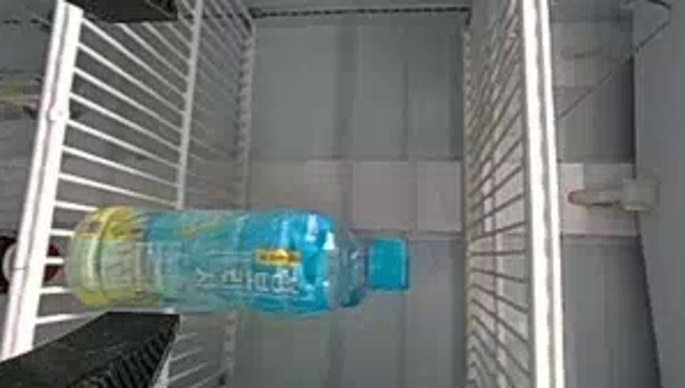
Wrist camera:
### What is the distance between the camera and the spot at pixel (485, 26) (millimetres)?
450 millimetres, roughly.

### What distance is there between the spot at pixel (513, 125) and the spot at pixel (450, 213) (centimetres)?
approx 27.7 centimetres

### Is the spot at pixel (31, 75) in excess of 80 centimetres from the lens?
Nope

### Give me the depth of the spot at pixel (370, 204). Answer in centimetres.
The camera is 60.8 centimetres from the spot at pixel (370, 204).

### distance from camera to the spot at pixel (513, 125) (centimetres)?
Depth: 32.5 centimetres.

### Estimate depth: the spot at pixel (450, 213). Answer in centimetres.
Roughly 59.3 centimetres from the viewpoint.

